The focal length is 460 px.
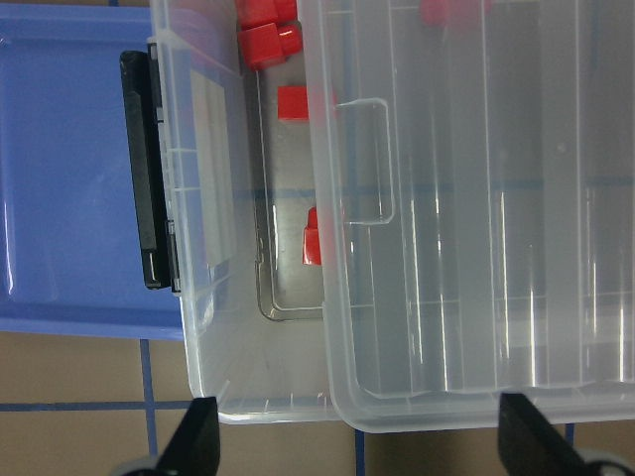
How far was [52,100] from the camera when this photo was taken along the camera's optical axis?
476mm

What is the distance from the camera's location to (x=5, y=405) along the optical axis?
0.523 metres

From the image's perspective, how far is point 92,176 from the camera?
19.11 inches

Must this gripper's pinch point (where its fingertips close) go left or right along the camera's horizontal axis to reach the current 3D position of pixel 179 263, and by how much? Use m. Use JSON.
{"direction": "left", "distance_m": 0.112}

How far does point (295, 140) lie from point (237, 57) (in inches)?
3.81

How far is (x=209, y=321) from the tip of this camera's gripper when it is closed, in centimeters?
21.8

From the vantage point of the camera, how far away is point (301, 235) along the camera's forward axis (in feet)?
1.604

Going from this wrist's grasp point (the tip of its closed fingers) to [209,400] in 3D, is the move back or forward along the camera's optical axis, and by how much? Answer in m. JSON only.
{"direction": "back", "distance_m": 0.020}

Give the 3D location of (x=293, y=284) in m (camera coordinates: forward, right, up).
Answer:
(0.496, -0.029, -0.048)

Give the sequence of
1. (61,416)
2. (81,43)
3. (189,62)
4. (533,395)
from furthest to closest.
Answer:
(61,416), (81,43), (533,395), (189,62)

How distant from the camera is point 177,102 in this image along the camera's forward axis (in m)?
0.313

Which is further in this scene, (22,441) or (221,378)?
(22,441)

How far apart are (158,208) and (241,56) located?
0.194m

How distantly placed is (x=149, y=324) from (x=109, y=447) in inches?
6.66

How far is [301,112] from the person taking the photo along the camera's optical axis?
1.428ft

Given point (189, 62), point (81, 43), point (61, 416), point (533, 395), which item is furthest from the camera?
point (61, 416)

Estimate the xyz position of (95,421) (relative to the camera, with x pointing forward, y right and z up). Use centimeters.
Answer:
(52.5, -25.6, -20.8)

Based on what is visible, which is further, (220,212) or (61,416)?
(61,416)

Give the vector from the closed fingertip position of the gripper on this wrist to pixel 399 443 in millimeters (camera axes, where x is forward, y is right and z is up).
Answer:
(364, 78, -175)

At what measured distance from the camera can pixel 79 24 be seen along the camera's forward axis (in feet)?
1.475

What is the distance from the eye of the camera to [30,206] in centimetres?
49.1

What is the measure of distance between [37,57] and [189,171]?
0.932 feet

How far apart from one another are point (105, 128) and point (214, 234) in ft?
0.691

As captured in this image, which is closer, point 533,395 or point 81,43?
point 533,395

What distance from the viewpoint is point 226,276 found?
396mm

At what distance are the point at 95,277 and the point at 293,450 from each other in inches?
11.57

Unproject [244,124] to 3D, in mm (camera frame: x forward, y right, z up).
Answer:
(466, -76, 117)
